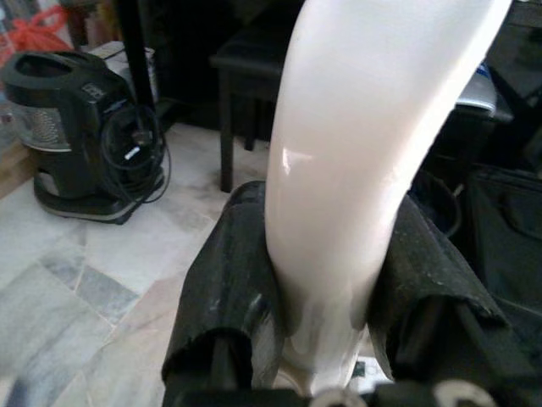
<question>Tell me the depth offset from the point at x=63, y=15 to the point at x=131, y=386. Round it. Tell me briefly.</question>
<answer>Something like -61 cm.</answer>
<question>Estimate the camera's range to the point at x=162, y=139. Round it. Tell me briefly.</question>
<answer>Depth: 97 cm.</answer>
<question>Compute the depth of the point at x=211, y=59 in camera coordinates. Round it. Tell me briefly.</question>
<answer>Somewhere near 82 cm.</answer>
